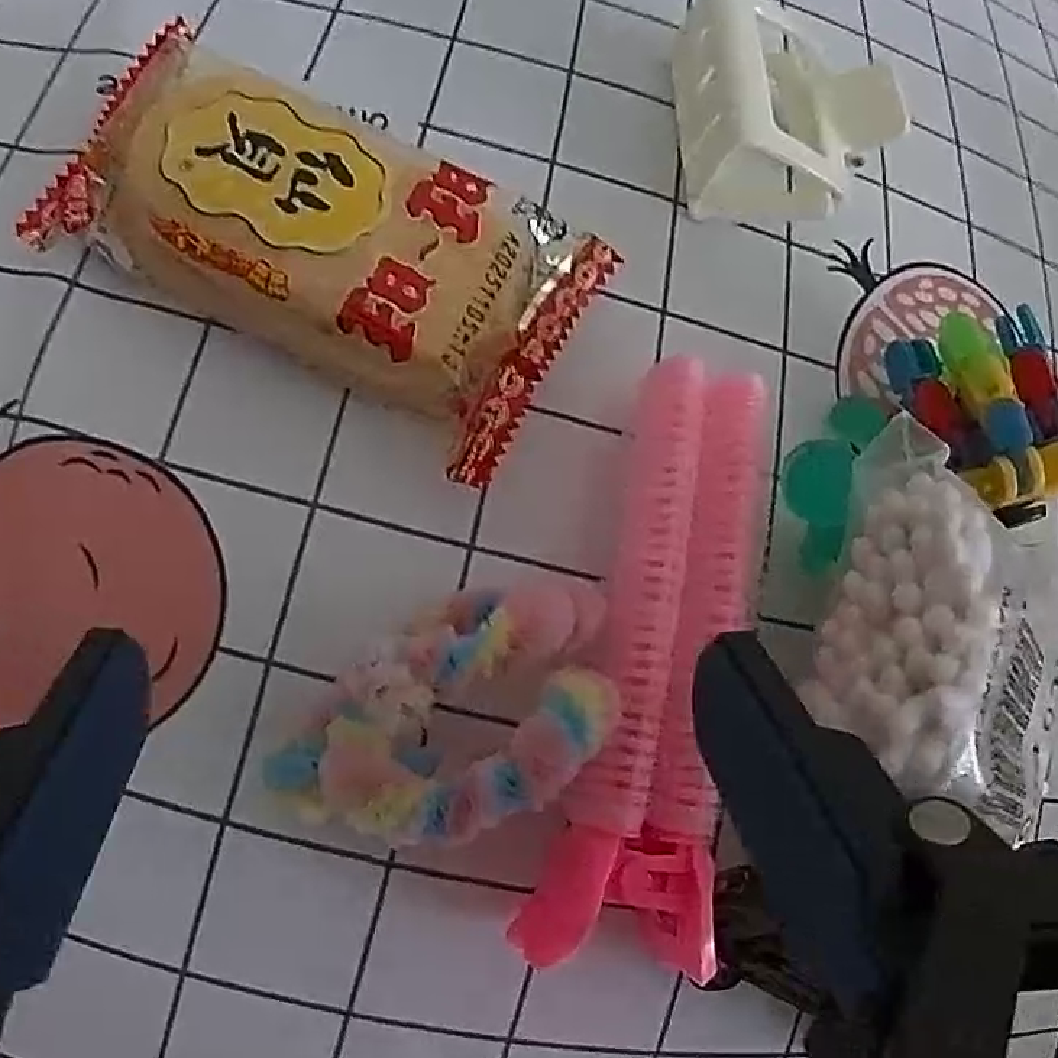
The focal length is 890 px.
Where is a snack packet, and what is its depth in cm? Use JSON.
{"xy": [269, 210], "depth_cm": 14.8}
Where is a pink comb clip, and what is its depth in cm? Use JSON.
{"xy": [607, 798], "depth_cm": 12.4}
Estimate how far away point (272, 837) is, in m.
0.137
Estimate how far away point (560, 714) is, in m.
0.112
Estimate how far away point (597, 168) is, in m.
0.191
